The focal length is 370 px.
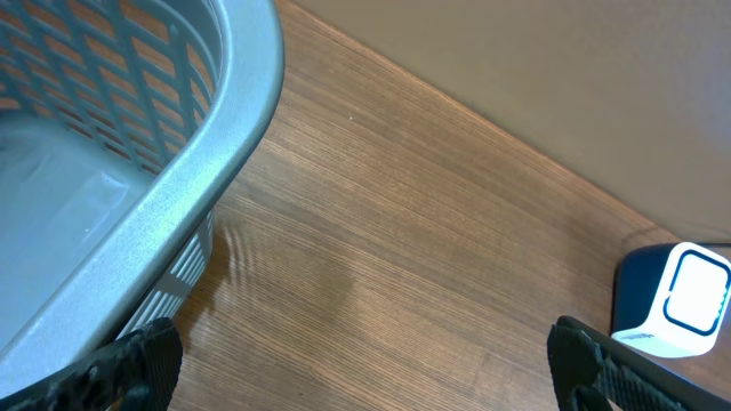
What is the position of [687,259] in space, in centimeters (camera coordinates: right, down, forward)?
(34.9, 5.8, 40.0)

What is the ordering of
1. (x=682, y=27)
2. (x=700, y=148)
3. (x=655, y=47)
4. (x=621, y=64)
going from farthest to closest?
1. (x=700, y=148)
2. (x=621, y=64)
3. (x=655, y=47)
4. (x=682, y=27)

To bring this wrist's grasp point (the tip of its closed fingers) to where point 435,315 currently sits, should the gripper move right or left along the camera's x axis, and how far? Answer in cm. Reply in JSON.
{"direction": "right", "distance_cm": 7.4}

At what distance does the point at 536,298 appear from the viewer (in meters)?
0.436

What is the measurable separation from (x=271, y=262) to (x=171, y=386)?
0.285 m

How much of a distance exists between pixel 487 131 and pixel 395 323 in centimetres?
28.0

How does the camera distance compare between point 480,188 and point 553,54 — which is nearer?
point 553,54

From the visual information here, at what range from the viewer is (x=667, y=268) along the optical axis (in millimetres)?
400

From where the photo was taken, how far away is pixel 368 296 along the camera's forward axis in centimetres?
38.6

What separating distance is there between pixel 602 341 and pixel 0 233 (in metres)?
0.433

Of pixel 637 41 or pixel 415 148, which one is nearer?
pixel 637 41

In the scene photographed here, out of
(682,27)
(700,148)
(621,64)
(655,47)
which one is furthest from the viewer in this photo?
(700,148)

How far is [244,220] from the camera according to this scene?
379 millimetres

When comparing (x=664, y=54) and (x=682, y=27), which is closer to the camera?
(x=682, y=27)

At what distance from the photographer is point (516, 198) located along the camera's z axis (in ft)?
1.554

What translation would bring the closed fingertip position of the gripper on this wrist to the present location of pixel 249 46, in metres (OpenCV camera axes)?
(-0.038, -0.087, 0.026)

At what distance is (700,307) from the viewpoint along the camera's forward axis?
399 mm

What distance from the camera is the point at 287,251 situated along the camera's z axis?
1.247 feet

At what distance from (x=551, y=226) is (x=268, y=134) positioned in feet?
1.202

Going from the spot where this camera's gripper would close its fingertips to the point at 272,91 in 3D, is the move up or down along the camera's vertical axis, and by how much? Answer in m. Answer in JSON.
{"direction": "up", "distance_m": 0.071}

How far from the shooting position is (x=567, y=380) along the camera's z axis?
0.284 ft

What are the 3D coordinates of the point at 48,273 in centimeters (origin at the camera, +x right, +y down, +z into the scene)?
(-27.2, 5.7, 31.3)

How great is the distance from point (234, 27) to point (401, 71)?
39.8 centimetres

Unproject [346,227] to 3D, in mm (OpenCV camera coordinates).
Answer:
(-22, 23, 404)

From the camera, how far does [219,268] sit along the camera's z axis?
1.175 ft

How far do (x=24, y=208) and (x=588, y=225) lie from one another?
619 mm

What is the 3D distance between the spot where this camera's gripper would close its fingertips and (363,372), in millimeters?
296
